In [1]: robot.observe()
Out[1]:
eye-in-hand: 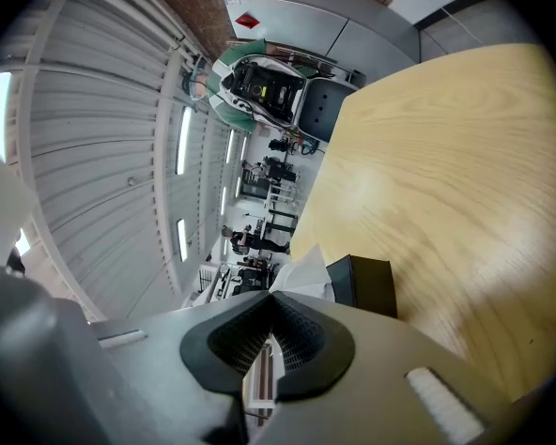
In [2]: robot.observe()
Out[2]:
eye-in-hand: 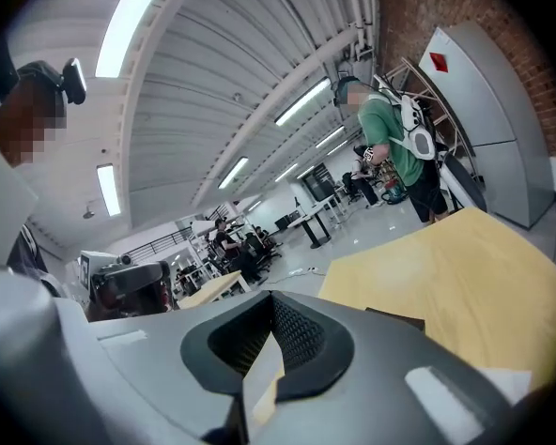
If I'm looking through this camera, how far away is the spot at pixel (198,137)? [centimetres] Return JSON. {"answer_cm": 192.7}
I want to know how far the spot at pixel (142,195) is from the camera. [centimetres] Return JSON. {"answer_cm": 210.8}
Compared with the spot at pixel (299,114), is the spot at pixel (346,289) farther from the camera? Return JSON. {"answer": false}
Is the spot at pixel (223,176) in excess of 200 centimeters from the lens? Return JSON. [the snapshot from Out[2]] {"answer": true}
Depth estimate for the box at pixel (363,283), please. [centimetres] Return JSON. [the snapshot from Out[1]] {"answer_cm": 13.9}
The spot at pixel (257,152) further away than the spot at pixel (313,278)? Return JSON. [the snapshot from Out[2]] {"answer": true}
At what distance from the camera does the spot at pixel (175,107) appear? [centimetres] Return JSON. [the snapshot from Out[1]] {"answer_cm": 179.4}
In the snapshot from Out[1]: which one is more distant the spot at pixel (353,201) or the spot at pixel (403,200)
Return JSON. {"answer": "spot at pixel (353,201)"}
